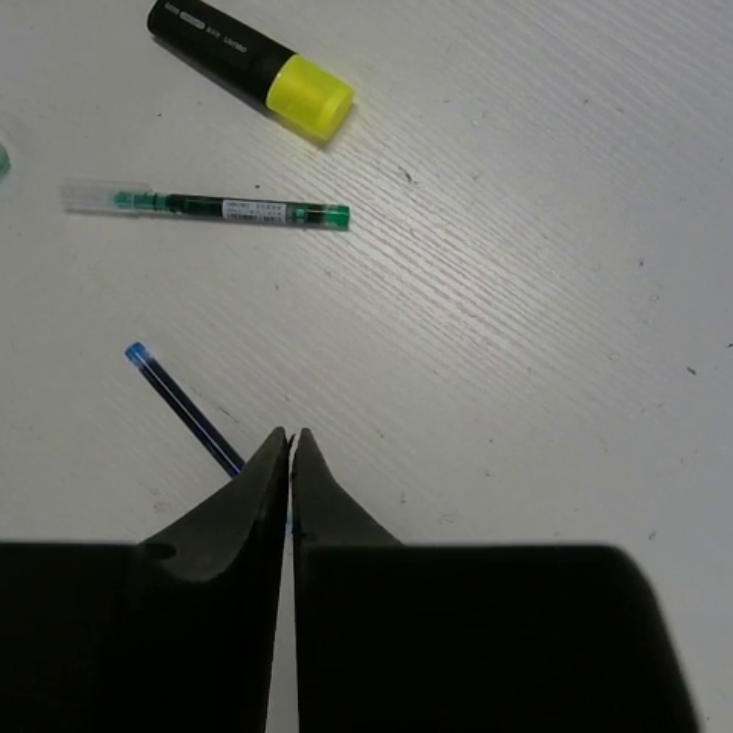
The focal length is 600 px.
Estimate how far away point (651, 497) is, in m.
0.260
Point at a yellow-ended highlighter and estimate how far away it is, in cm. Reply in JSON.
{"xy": [266, 72], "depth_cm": 26.8}
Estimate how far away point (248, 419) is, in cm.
28.3
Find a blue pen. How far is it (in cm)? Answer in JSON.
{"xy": [138, 355], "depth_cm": 28.5}
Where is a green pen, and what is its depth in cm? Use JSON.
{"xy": [83, 197], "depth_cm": 29.4}
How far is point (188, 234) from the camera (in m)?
0.287
